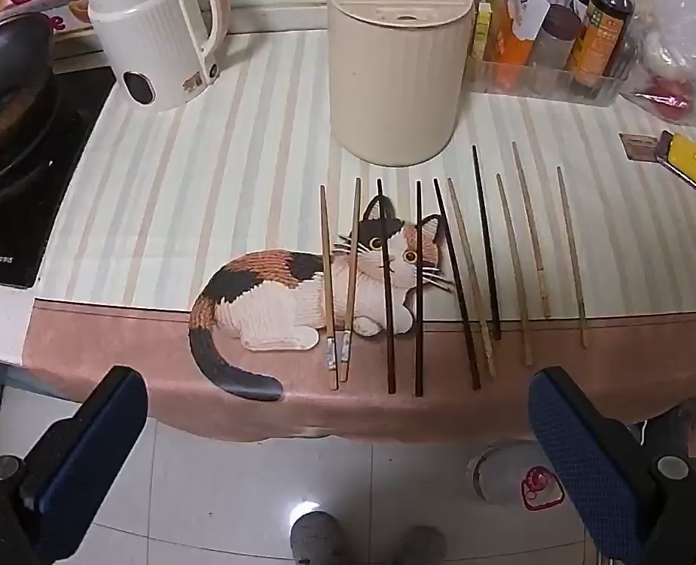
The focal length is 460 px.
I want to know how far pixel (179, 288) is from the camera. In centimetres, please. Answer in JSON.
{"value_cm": 49.9}

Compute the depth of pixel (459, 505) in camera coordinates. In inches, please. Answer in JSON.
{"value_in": 43.9}

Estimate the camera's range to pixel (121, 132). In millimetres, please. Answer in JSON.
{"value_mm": 594}

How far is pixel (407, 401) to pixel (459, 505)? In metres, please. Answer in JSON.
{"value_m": 0.853}

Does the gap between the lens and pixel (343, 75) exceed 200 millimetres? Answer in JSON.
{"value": true}

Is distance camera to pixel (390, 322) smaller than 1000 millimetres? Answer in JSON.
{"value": true}

